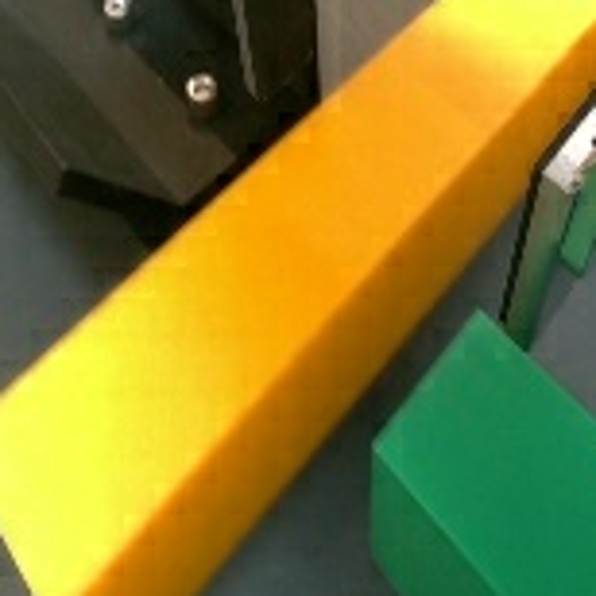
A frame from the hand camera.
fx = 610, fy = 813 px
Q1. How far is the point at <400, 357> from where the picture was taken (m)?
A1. ~0.163m

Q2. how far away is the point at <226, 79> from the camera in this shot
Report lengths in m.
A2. ~0.210m

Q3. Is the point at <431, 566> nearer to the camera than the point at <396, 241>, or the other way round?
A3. the point at <431, 566>

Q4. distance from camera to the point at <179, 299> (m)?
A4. ~0.132m

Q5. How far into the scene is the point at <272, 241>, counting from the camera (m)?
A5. ~0.136m

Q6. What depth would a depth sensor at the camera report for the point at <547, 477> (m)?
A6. ~0.097m

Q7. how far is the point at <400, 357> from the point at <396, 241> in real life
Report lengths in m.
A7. ~0.037m

